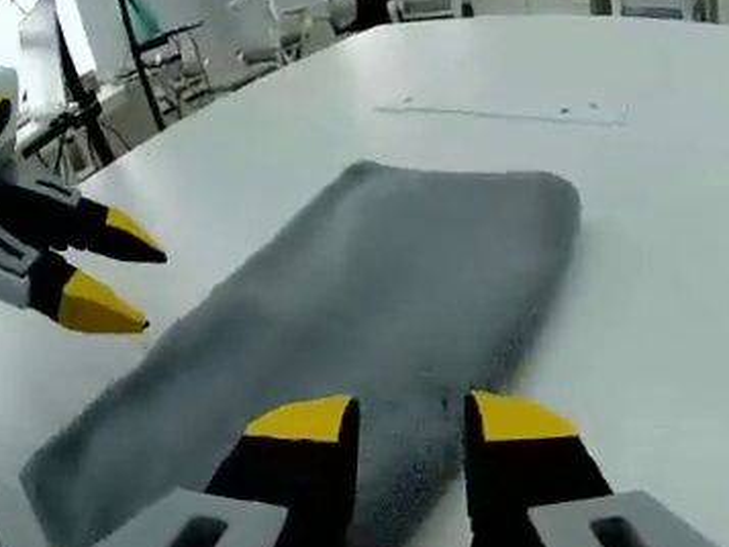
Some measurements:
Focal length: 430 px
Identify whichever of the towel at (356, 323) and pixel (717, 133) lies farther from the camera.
Pixel (717, 133) is farther.

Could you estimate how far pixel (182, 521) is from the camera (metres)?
Roughly 0.058 m.

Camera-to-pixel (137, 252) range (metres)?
About 0.255 m from the camera.

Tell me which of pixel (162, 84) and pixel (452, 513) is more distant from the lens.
Pixel (162, 84) is more distant.

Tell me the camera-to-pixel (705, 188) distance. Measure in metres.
About 0.241 m from the camera.

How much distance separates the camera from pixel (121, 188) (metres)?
The depth is 0.544 m.

